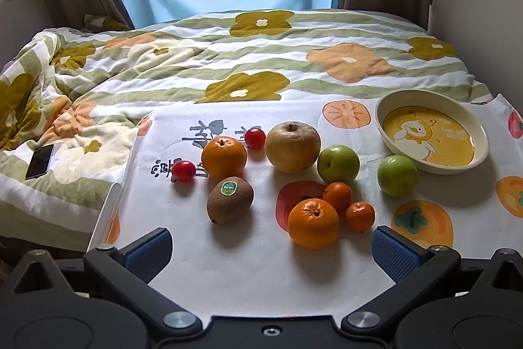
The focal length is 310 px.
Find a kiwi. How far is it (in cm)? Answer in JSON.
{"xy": [229, 200], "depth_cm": 35.4}
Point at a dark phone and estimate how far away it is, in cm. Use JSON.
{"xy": [39, 164], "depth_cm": 70.6}
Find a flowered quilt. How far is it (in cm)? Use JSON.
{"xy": [83, 92], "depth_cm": 97.5}
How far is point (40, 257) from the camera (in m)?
0.076
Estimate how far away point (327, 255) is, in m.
0.333
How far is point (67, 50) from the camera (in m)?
1.115
